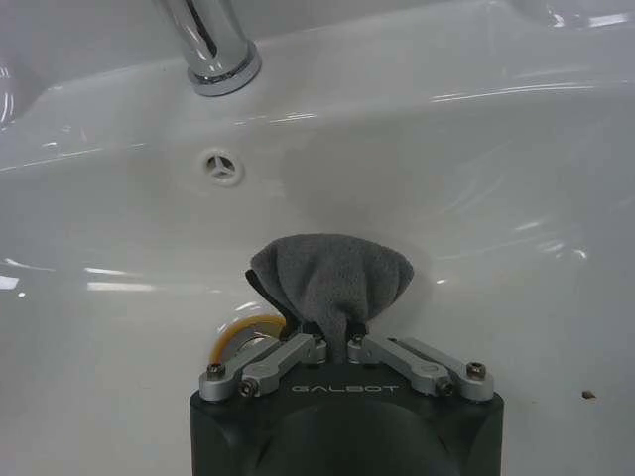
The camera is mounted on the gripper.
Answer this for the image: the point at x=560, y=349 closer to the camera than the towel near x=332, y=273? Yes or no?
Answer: No
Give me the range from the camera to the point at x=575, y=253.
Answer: 22.0 cm or so.
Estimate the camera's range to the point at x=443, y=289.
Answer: 24.6 cm or so.
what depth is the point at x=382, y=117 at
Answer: About 21.6 cm from the camera.
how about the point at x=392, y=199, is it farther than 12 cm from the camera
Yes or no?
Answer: Yes
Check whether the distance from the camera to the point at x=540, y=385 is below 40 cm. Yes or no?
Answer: Yes
